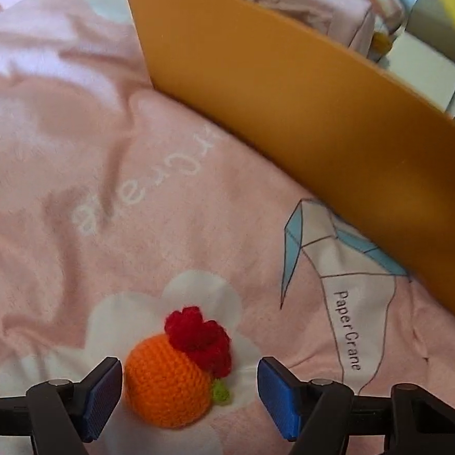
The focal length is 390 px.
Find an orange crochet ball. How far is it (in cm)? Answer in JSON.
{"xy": [165, 387], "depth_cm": 15.7}
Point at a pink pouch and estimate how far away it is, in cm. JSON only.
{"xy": [338, 14], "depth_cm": 17.3}
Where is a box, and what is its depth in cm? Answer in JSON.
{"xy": [402, 171], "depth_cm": 15.5}
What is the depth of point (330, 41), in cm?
12.7
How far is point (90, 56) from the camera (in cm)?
23.6
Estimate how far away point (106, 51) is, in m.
0.239
